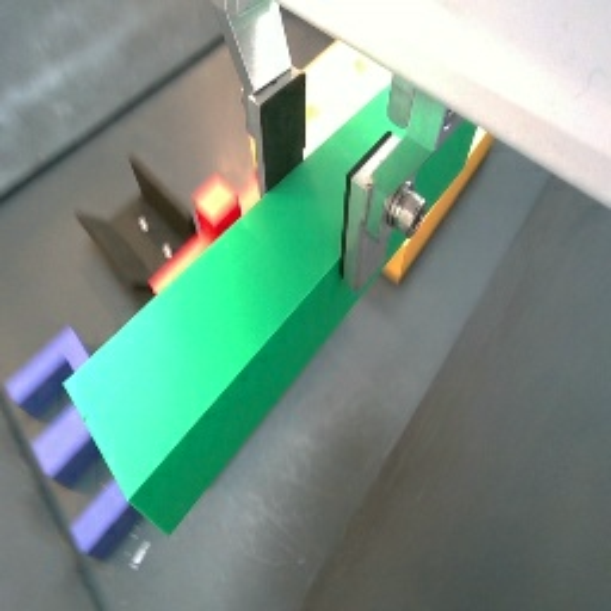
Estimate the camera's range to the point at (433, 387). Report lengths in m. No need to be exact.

Close to 0.35 m.

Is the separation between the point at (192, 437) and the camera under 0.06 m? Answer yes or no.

No

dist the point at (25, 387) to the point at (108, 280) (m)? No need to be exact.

About 0.12 m, straight-line.

